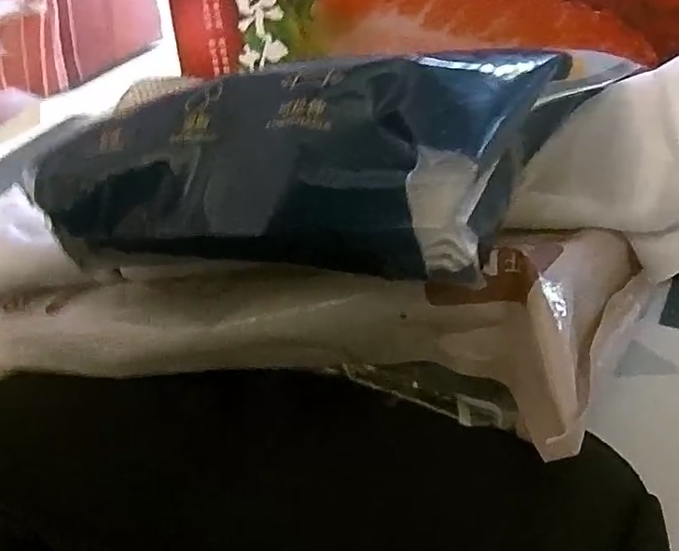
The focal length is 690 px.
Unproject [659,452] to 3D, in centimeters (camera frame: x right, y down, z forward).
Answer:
(9.0, 4.8, 17.8)

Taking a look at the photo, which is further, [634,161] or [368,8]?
[368,8]

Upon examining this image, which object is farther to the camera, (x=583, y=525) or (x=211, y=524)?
(x=211, y=524)

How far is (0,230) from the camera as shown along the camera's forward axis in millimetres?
242

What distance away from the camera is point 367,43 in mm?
304

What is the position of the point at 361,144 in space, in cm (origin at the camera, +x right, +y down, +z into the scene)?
(0.4, -2.7, 14.2)

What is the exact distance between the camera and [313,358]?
0.192 metres

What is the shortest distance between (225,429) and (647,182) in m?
0.134

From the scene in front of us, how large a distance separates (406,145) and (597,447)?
0.300 feet

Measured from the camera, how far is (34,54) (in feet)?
1.964

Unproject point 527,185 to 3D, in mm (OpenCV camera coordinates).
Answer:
(53, -27, 194)

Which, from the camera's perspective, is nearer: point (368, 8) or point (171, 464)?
point (171, 464)

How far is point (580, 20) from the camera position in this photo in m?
0.250

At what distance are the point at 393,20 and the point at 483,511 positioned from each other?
8.76 inches

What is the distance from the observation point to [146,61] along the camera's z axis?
64.7 centimetres

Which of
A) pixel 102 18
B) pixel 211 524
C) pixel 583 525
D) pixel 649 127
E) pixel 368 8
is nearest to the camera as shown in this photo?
pixel 583 525

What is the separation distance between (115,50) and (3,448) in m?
0.583

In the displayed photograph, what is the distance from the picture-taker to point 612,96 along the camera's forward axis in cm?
18.3

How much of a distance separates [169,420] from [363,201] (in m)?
0.094

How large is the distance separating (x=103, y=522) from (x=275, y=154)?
0.097 metres

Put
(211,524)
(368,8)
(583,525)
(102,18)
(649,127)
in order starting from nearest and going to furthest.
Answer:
(583,525) < (211,524) < (649,127) < (368,8) < (102,18)

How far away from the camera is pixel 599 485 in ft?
0.479

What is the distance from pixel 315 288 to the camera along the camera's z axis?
181 mm
